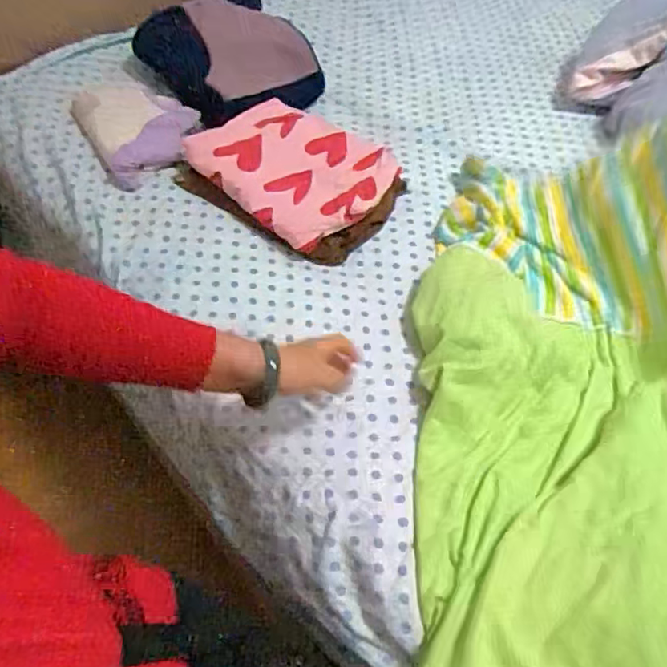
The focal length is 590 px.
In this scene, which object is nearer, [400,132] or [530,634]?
[530,634]

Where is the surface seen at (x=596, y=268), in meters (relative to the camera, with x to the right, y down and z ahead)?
(0.363, -0.090, 0.820)

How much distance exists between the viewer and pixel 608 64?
1016 mm

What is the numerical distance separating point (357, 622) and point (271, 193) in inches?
21.83

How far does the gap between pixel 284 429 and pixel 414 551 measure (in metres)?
0.191

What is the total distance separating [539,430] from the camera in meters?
0.667

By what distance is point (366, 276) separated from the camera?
2.674ft

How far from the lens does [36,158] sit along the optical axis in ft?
2.963

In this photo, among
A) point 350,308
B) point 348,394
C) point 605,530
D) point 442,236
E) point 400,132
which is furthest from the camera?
point 400,132

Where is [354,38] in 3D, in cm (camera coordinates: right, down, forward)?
(4.4, -60.9, 122.1)

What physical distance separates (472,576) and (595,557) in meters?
0.112

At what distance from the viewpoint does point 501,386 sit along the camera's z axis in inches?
26.48

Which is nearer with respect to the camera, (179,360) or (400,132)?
(179,360)

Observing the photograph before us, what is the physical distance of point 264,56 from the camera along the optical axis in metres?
0.997

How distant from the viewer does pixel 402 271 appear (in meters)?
0.829

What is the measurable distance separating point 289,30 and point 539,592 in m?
0.919

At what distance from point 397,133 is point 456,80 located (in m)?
0.299

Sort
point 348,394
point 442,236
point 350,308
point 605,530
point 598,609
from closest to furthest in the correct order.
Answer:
point 598,609
point 605,530
point 348,394
point 350,308
point 442,236

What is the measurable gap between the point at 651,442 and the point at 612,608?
185 millimetres

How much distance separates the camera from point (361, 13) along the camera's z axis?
4.035 ft

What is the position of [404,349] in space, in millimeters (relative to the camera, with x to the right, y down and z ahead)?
(88, 19, 736)

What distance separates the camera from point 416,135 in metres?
1.014

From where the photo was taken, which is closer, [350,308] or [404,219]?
[350,308]
